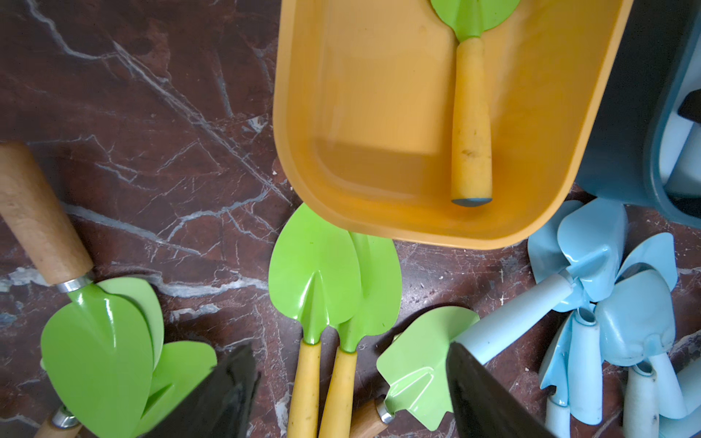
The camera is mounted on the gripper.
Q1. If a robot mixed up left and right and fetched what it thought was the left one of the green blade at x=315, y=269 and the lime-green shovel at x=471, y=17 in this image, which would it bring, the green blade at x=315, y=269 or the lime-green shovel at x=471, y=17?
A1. The lime-green shovel

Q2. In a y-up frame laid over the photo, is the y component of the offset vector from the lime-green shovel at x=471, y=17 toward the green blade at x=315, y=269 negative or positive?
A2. Negative

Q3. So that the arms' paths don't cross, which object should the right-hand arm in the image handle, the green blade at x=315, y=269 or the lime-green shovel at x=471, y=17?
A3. The lime-green shovel

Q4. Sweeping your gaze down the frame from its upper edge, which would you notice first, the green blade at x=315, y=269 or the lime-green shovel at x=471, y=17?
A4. The lime-green shovel

